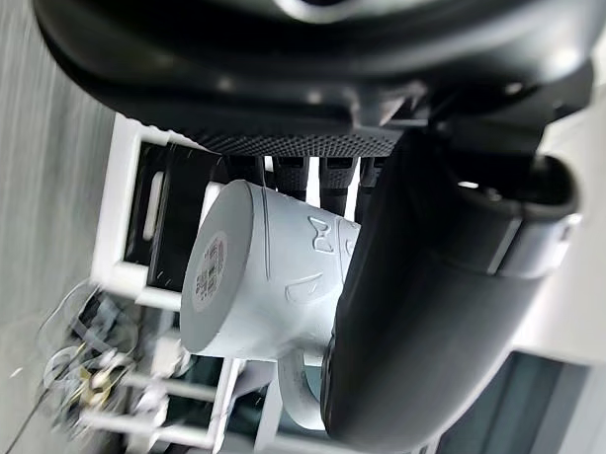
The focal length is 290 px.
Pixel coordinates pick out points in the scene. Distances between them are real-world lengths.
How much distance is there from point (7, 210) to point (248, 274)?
1240 millimetres

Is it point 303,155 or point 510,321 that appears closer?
point 510,321

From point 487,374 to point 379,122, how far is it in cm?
5.4

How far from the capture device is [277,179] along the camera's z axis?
0.461 feet

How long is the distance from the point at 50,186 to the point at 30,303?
44.0cm

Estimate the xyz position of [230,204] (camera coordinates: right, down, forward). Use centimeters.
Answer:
(-2.6, -0.8, 10.9)

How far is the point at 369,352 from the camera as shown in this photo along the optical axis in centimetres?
5.7

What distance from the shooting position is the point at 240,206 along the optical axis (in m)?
0.103

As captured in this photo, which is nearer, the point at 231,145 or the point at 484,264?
the point at 484,264

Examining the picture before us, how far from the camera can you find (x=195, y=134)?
0.238ft

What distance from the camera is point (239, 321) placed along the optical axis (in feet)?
0.291

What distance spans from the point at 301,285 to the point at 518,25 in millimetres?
75

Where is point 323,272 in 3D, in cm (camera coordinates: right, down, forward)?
(0.7, 1.5, 9.7)

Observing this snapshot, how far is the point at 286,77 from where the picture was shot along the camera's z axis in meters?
0.046

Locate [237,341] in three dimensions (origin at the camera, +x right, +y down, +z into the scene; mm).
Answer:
(-21, 37, 94)

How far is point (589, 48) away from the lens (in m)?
0.041

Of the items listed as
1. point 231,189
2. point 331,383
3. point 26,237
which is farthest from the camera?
point 26,237

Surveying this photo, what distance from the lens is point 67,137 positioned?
3.629ft

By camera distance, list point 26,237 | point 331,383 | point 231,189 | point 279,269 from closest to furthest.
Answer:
point 331,383 < point 279,269 < point 231,189 < point 26,237

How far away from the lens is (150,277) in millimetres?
1067

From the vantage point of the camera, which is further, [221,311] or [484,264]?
[221,311]

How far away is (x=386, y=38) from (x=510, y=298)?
0.044m

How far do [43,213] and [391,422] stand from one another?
1.379 metres
